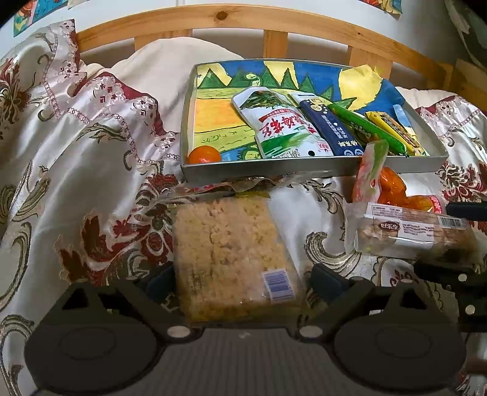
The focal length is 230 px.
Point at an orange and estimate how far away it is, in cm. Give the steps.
Position in the image: (203, 154)
Endpoints: (188, 155), (219, 153)
Span in pixels = sqrt((219 - 188)^2 + (155 - 153)^2) = 31 px
Actual span: about 3.0 cm
Distance = focal length * actual span / span in pixels = 230 * 3.0 / 31 = 22.3 cm
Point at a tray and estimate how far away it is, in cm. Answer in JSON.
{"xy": [213, 81], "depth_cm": 32.9}
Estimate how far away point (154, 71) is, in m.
0.28
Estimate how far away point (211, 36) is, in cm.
34.0
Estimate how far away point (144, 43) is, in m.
0.32
